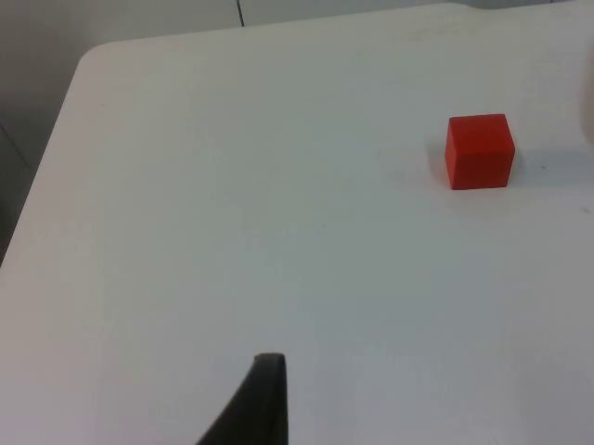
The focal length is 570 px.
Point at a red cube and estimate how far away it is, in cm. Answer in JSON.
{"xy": [479, 148], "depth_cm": 49.6}
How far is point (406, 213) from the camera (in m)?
0.520
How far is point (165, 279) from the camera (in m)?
0.498
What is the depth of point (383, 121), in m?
0.607
